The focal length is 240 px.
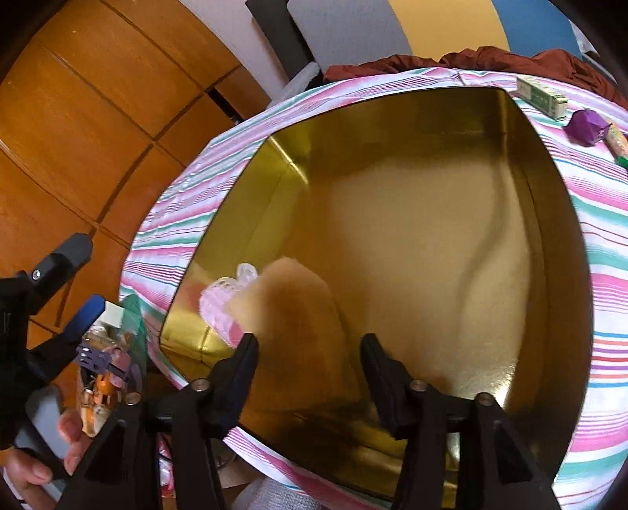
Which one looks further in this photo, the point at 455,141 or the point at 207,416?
the point at 455,141

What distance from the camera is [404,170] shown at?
19.2 centimetres

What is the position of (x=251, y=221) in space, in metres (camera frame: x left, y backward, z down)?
(0.063, -0.261, -0.059)

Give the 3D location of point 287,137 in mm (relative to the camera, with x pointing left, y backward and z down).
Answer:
(25, -260, -167)

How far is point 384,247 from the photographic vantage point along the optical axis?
17.1 centimetres

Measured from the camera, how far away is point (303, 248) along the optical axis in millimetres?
213

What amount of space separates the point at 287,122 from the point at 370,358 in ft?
1.456

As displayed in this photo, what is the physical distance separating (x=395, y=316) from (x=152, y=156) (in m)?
0.969

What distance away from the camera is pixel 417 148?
0.196 m

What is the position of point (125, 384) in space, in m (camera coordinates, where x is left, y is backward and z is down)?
(0.320, -0.299, 0.194)

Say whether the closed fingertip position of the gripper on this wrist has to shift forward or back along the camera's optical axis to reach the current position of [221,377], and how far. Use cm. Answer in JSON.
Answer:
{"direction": "back", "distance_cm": 4.8}

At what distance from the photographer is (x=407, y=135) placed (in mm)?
205

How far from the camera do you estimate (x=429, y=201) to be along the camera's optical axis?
0.545 feet

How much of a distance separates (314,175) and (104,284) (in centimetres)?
78.3

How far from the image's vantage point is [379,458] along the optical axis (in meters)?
0.097

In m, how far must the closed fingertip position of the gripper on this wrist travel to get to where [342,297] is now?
0.052

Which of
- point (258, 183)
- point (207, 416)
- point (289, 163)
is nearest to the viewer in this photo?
point (207, 416)

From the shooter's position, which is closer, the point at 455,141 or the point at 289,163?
the point at 455,141

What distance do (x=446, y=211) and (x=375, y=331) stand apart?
10.3cm

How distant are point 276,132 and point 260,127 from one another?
0.837ft

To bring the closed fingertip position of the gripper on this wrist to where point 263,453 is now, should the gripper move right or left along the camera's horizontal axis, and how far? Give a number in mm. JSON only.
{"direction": "left", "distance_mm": 35}

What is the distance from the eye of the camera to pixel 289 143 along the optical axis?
0.886ft

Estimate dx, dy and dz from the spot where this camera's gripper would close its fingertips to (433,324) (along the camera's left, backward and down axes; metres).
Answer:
(-0.075, 0.000, -0.006)

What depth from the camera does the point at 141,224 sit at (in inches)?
27.65

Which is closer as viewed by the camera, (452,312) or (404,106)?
(452,312)

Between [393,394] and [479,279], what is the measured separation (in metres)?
0.100

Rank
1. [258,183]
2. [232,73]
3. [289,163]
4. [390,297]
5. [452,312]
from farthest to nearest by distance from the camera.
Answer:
[232,73] > [289,163] > [258,183] > [390,297] > [452,312]
